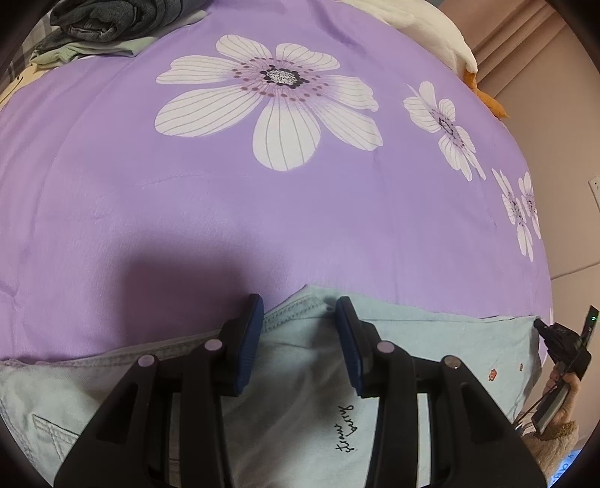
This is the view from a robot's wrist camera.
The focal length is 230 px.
pants position in the image: (x=307, y=405)
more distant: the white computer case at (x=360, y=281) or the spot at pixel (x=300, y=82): No white computer case visible
the spot at pixel (x=275, y=176) depth (from camera) (metres): 0.142
purple bedspread pixel: (x=262, y=210)
distance from camera to the spot at pixel (x=294, y=188) (metres): 0.145
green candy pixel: Not in the image
